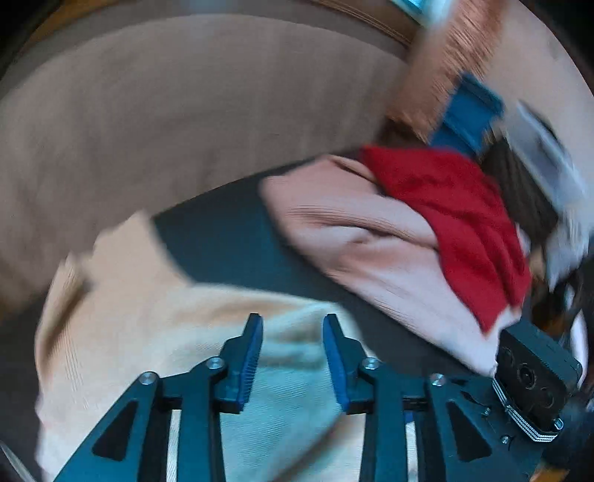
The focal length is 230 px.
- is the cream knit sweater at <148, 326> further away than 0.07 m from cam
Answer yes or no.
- Yes.
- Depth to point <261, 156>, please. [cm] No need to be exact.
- ~52 cm.
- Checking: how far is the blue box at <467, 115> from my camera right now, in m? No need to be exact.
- ~0.51 m.
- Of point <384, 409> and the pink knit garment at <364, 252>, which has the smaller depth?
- Point <384, 409>.
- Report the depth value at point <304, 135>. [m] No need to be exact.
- ~0.55 m.
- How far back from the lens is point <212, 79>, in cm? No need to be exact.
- ~30 cm.
